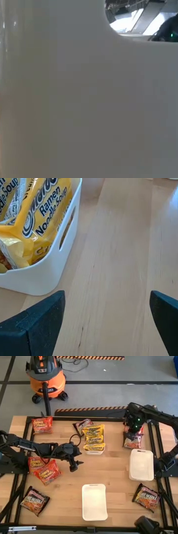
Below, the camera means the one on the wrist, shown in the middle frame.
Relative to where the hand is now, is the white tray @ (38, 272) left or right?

left

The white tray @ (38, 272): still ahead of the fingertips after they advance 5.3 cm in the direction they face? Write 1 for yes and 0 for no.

0

